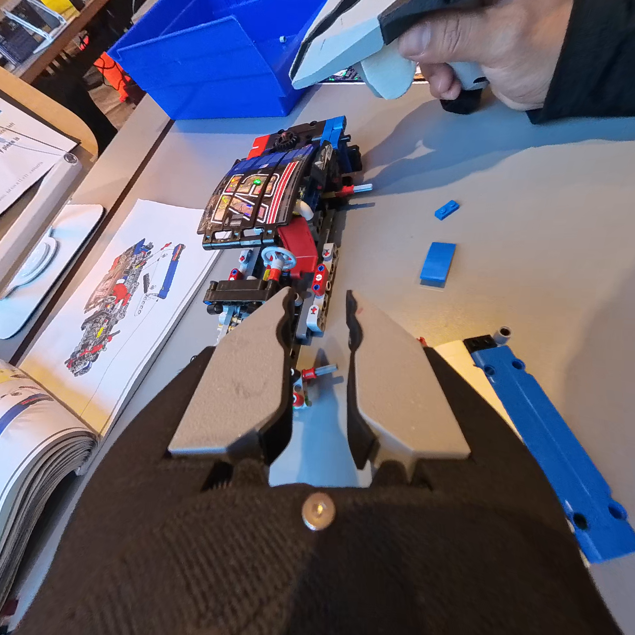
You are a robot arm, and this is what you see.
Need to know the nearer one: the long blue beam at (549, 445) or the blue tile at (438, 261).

The long blue beam.

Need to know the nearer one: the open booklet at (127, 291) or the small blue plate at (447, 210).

The small blue plate.

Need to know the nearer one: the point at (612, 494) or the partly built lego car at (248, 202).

The point at (612, 494).

